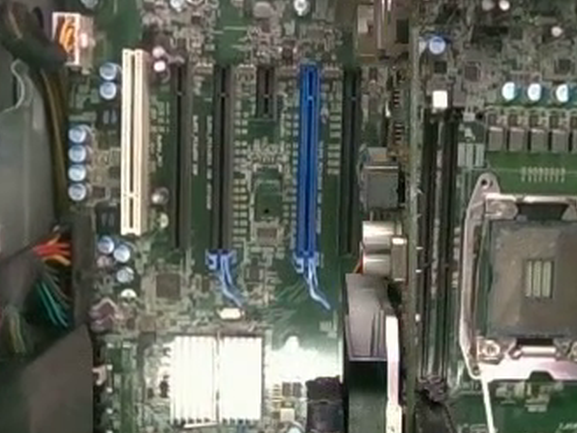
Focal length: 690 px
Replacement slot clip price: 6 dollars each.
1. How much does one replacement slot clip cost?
One replacement slot clip costs 6 dollars.
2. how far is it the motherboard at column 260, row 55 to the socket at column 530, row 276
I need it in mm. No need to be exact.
171
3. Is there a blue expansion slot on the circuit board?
Yes, there is.
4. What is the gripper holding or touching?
Nothing that can be seen.
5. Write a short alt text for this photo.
A view of a green computer motherboard with expansion slots, a heatsink and a processor socket.
